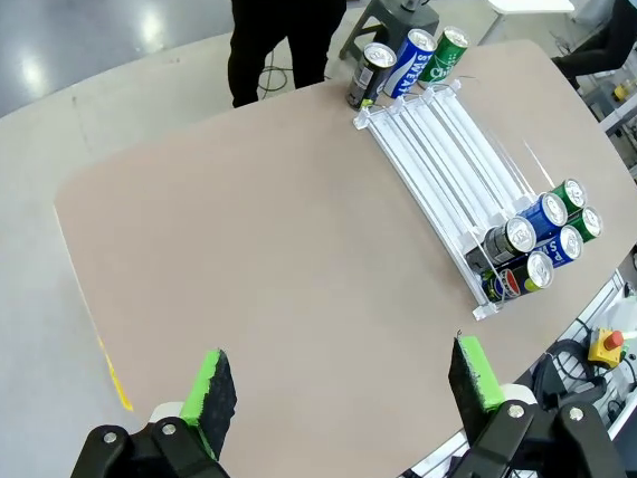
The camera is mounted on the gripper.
As seen in the photo, which lies farther from the camera: the point at (279, 237) or the point at (136, 53)?
point at (136, 53)
As seen in the photo, which lies farther from the camera: the point at (266, 69) or the point at (427, 209)?
point at (266, 69)
As seen in the photo, which lies farther from the camera: the point at (92, 2) or the point at (557, 194)?
point at (92, 2)
Tell me the distance from the camera to the point at (155, 206). Give it in cm. Roughly is fine. Digits only.
53
Distance between the point at (155, 206) and the point at (557, 194) please
Give it in cm. Roughly is fine. Digits only.
58
